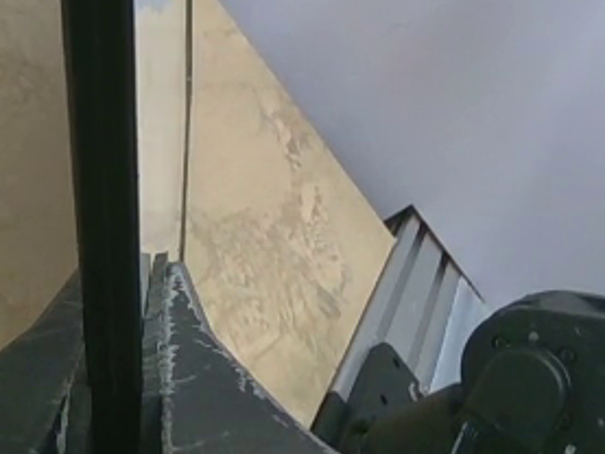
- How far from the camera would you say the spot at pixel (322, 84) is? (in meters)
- 0.681 m.
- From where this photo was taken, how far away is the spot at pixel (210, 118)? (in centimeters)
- 52.9 cm.
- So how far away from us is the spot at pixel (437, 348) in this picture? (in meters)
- 0.605 m.
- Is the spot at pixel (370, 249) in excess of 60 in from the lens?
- No.
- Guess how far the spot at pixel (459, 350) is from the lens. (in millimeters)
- 629 mm.
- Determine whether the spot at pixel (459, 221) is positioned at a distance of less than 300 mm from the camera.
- No.
